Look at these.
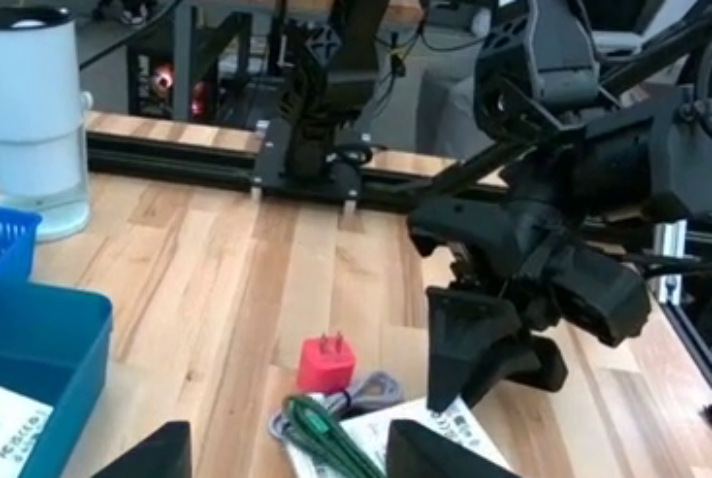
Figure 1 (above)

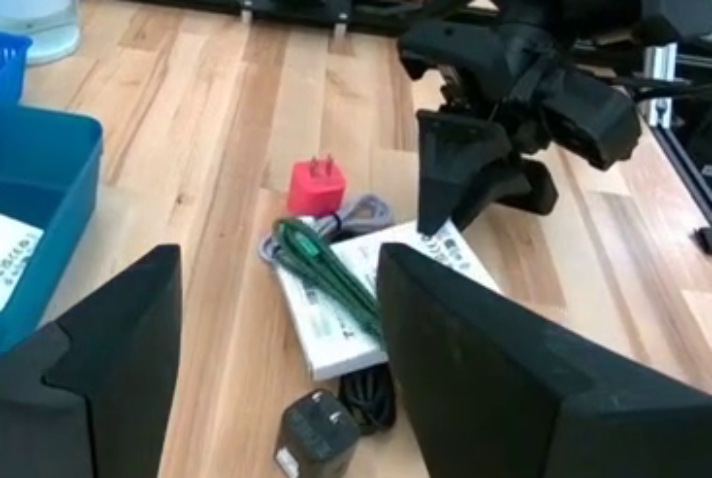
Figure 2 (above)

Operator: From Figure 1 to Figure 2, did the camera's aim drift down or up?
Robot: down
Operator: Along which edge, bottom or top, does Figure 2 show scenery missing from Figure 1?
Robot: bottom
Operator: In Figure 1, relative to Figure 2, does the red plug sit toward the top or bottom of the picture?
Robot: bottom
